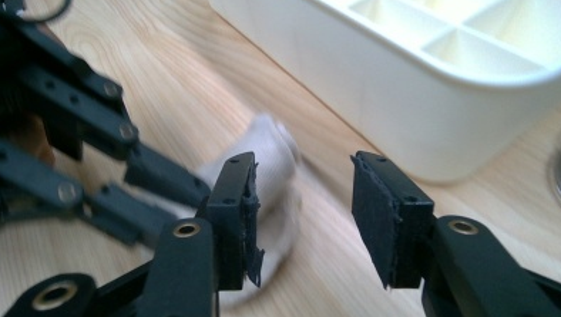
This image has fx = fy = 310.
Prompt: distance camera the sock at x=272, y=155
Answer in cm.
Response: Approx. 12.9 cm.

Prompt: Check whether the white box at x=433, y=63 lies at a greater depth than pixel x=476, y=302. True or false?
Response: True.

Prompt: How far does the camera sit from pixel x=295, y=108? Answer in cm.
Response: Approx. 21.0 cm.

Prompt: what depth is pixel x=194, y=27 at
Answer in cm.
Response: Approx. 28.7 cm.

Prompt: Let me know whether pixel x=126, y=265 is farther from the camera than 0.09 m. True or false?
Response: True.

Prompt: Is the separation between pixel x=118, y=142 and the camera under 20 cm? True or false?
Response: True.

